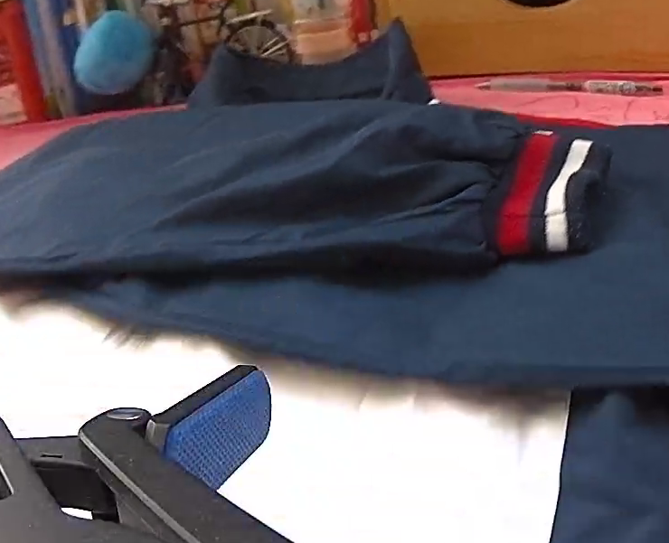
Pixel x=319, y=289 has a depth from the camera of 0.279 m.
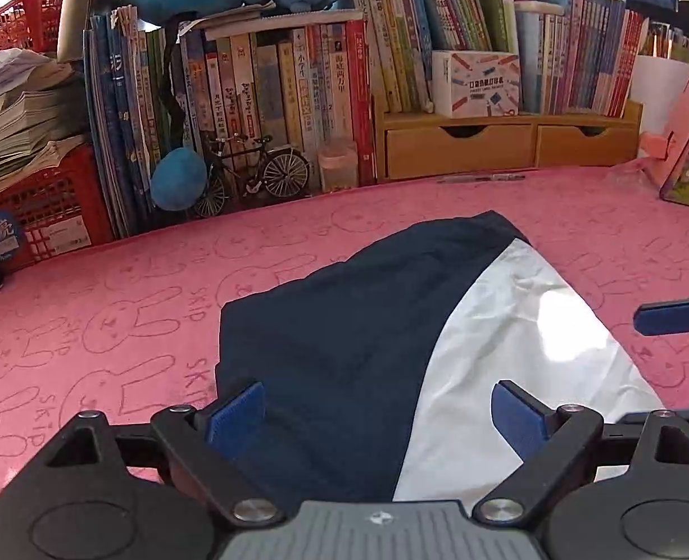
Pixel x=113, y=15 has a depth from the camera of 0.354 m.
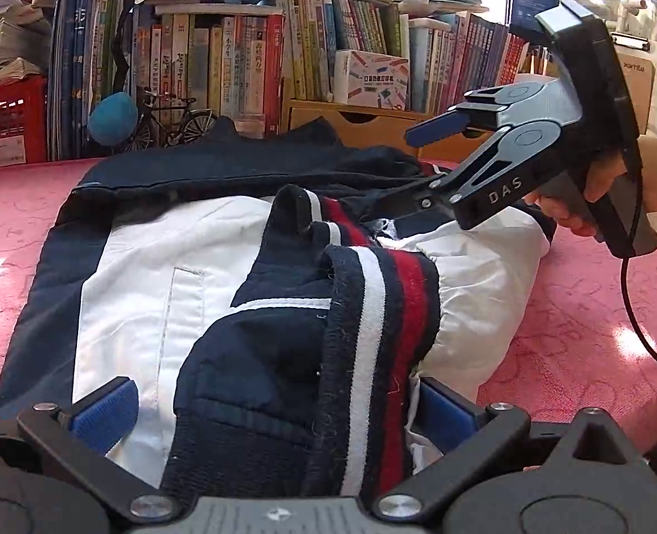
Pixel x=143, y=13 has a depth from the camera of 0.505 m.
